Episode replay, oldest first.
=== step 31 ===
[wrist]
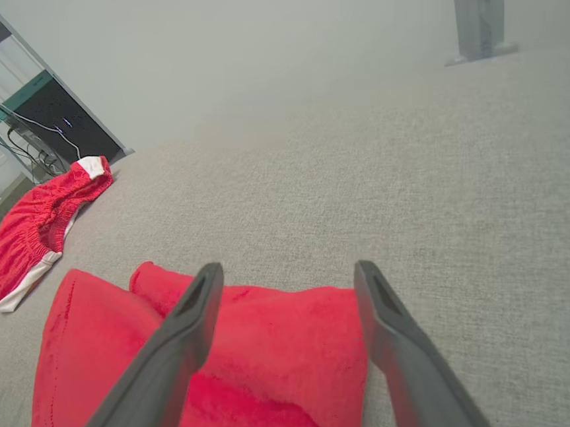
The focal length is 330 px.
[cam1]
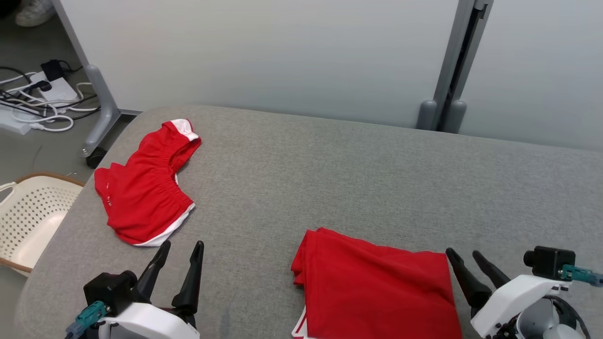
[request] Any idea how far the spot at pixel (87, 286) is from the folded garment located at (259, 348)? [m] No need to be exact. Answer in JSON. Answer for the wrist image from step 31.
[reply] {"estimate_m": 0.14}
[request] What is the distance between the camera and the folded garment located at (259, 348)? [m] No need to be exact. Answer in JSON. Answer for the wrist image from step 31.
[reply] {"estimate_m": 0.15}
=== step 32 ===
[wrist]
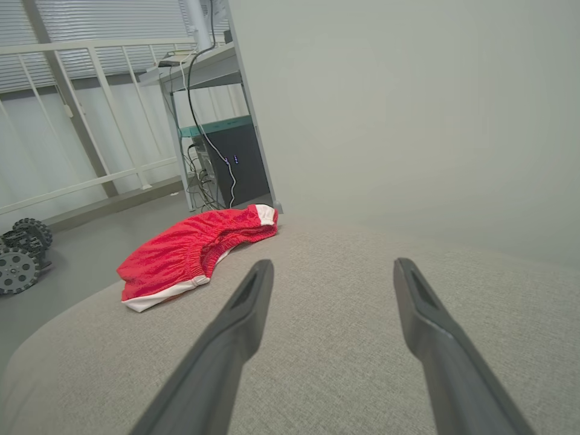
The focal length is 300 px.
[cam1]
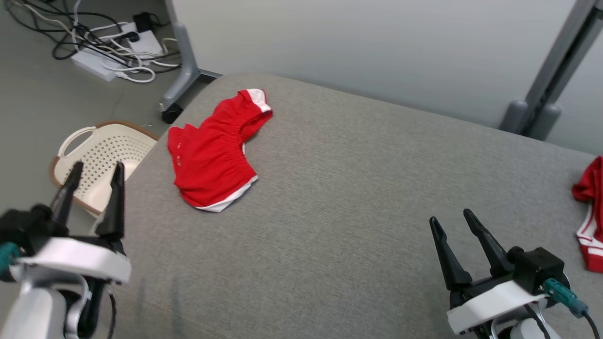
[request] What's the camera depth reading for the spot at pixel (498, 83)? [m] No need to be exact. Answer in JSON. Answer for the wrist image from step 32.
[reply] {"estimate_m": 0.49}
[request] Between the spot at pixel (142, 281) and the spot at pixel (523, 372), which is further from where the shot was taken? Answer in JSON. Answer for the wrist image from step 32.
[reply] {"estimate": "spot at pixel (142, 281)"}
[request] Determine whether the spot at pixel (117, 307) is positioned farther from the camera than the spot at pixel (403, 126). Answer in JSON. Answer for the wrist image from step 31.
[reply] {"estimate": false}
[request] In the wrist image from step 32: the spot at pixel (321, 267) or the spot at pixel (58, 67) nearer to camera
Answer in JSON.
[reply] {"estimate": "spot at pixel (321, 267)"}
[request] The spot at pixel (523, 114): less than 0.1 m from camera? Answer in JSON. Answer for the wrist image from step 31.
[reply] {"estimate": false}
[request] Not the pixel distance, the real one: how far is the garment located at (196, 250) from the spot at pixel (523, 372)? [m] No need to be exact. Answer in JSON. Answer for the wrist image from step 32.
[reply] {"estimate_m": 0.38}
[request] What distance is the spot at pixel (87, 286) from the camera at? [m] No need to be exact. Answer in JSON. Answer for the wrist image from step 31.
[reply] {"estimate_m": 0.21}
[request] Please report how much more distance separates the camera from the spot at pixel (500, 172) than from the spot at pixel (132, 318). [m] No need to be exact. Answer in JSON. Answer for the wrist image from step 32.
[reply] {"estimate_m": 0.16}
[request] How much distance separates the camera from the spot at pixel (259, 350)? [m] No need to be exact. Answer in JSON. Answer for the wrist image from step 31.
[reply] {"estimate_m": 0.15}
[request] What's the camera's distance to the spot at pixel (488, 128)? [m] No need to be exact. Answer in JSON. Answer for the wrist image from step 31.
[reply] {"estimate_m": 0.22}
